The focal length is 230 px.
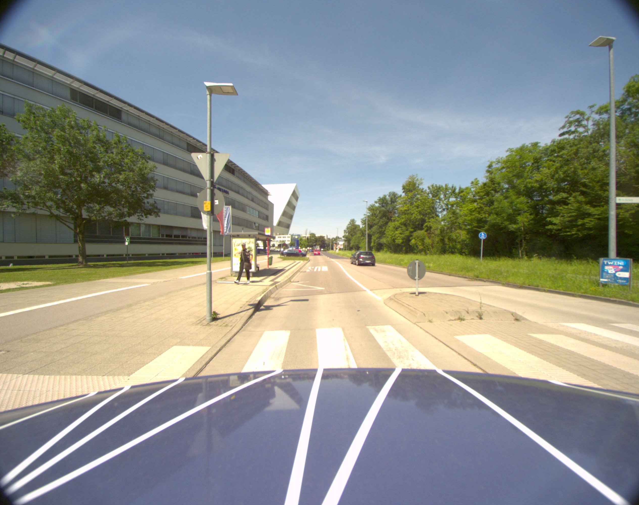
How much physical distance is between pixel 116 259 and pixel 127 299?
26174 mm

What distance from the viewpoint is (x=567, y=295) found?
8.12 m

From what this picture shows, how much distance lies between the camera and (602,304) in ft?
23.4

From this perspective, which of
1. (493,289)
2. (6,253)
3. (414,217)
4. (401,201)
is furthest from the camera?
(401,201)

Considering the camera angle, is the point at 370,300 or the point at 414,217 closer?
the point at 370,300

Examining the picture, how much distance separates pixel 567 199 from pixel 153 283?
1083 inches

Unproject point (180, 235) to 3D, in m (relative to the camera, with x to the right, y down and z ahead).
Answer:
(-24.60, -2.93, 40.95)

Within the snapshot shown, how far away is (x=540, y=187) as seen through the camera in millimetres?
18251

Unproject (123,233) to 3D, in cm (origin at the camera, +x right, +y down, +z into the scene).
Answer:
(-2312, -227, 2735)

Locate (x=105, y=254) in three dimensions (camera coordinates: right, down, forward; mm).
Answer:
(-23785, 185, 25811)

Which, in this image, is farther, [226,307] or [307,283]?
[307,283]

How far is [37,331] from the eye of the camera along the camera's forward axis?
4.53 metres

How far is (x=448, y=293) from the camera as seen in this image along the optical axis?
343 inches

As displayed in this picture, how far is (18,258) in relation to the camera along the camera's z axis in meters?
20.7

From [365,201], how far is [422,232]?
10861 millimetres

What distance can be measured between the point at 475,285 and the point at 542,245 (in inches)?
579

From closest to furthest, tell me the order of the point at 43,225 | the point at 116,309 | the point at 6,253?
the point at 116,309 → the point at 6,253 → the point at 43,225

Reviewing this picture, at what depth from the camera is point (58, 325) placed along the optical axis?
4.94 metres

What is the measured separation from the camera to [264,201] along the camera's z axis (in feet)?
208

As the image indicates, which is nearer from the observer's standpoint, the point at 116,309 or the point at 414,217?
the point at 116,309

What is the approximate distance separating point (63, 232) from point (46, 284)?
19611 mm

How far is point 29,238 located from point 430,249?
51.6 m

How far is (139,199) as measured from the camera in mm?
17368
